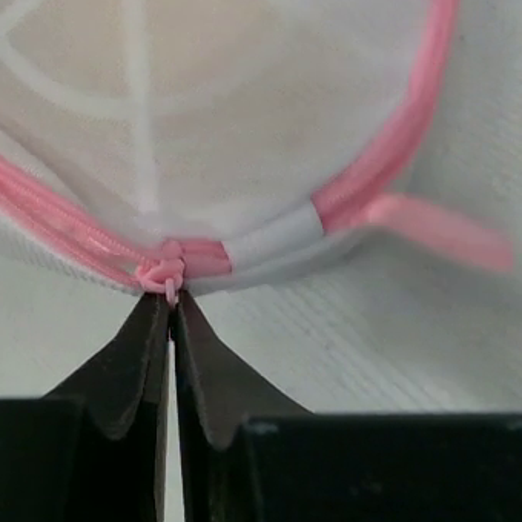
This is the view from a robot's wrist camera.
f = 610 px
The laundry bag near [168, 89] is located 49 millimeters from the end effector's fingertips.
